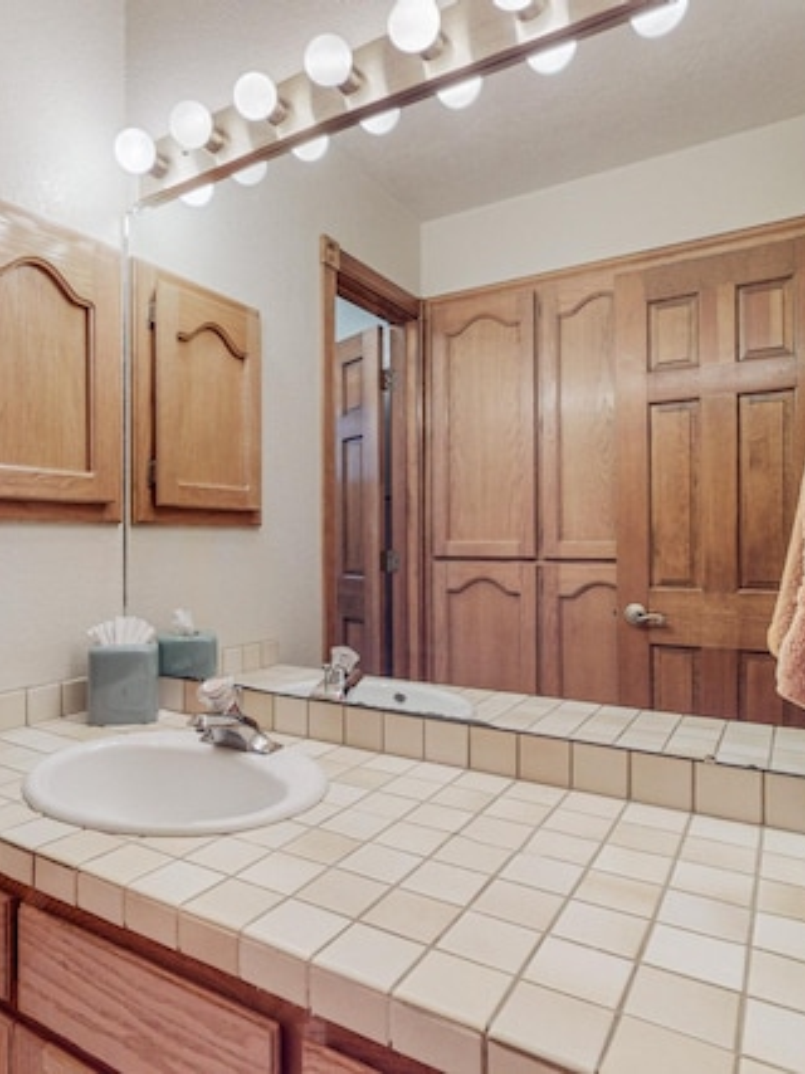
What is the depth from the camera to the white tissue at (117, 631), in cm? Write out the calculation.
Edges: (86, 633), (155, 629)
Actual size across the view: about 13.3 cm
Size in pixels = sqrt((155 - 86)^2 + (633 - 629)^2) = 69 px
Focal length: about 700 px
Distance from the camera = focal length * actual size / size in pixels = 700 * 13.3 / 69 = 134.9 cm
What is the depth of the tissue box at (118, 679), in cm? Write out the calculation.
Edges: (123, 644), (122, 725)
Actual size across the view: about 14.9 cm
Size in pixels = sqrt((123 - 122)^2 + (725 - 644)^2) = 81 px
Distance from the camera = focal length * actual size / size in pixels = 700 * 14.9 / 81 = 128.8 cm
